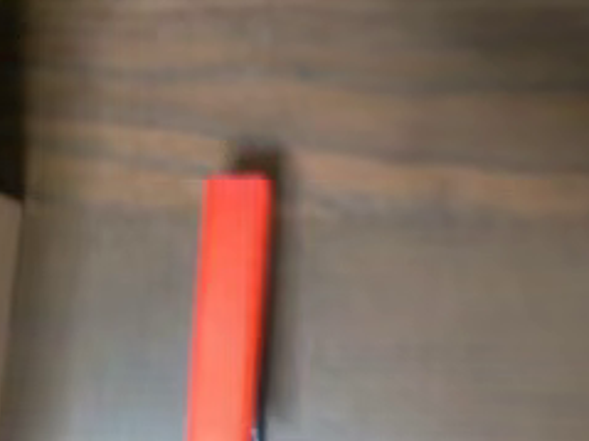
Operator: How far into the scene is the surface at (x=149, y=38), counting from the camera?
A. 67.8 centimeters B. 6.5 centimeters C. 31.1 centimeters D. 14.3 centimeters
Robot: C
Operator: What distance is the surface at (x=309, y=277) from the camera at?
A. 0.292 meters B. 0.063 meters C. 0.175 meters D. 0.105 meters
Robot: A
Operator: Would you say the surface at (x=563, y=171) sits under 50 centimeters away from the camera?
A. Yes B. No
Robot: A
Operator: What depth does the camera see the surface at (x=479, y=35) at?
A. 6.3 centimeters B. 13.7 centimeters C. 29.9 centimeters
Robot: C
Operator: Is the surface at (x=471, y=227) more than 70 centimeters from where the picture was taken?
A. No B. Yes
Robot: A
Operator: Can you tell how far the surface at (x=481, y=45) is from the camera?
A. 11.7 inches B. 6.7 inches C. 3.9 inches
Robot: A
